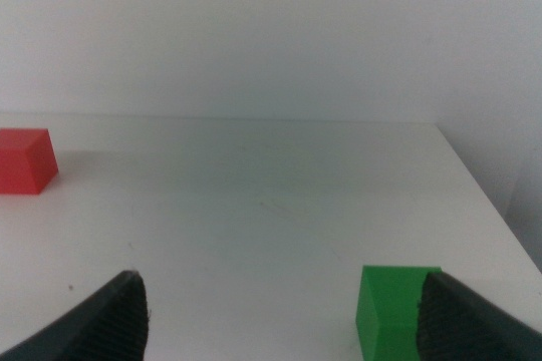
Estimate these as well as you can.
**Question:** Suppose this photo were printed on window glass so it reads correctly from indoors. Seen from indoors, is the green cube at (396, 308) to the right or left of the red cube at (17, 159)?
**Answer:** right

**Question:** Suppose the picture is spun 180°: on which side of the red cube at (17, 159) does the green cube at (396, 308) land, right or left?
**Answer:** left

